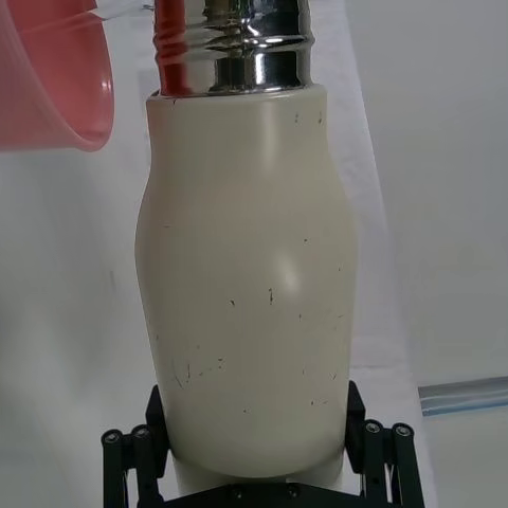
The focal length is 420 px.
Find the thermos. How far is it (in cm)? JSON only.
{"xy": [246, 287], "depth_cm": 11.2}
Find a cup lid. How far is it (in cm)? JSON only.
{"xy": [233, 44], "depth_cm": 9.6}
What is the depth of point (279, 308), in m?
0.115
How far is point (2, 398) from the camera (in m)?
0.189
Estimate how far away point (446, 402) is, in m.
0.726
